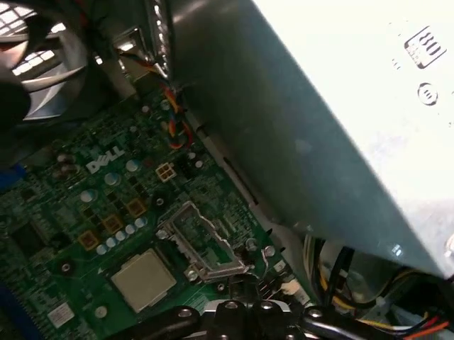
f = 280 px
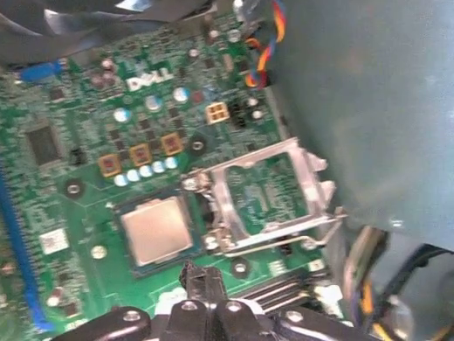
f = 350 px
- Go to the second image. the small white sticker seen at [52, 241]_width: 0.015 meters.
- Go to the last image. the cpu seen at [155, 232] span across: 0.035 meters.
